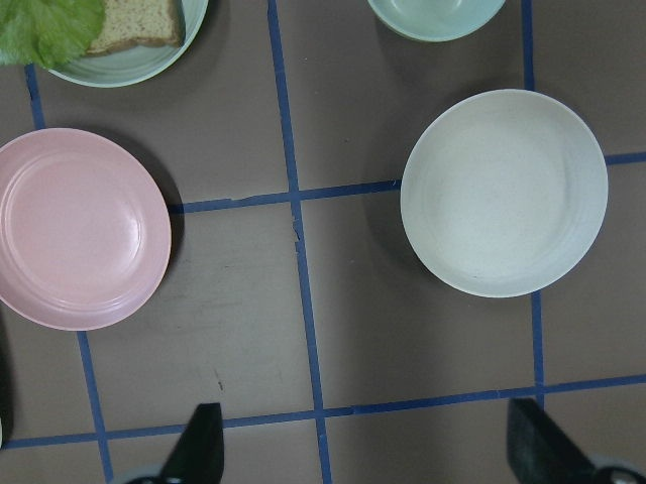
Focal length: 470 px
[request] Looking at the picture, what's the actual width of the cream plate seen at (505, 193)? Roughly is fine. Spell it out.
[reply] twenty centimetres
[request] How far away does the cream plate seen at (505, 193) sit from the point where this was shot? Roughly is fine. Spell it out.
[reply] forty-seven centimetres
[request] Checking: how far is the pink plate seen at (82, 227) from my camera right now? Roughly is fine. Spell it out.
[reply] forty-eight centimetres
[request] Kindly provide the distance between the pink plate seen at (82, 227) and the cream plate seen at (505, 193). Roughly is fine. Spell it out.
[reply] forty-three centimetres
